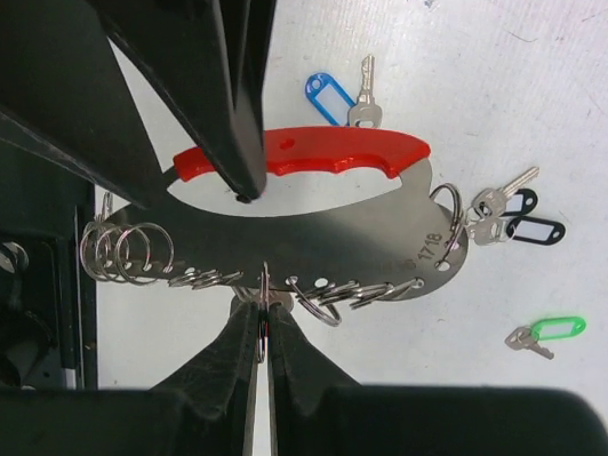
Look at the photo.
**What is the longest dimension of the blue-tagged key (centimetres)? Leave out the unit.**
3.9

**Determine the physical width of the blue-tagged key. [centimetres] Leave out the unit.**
2.3

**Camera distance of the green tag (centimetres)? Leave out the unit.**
40.2

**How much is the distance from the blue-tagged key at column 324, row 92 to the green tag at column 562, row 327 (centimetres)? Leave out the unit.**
30.0

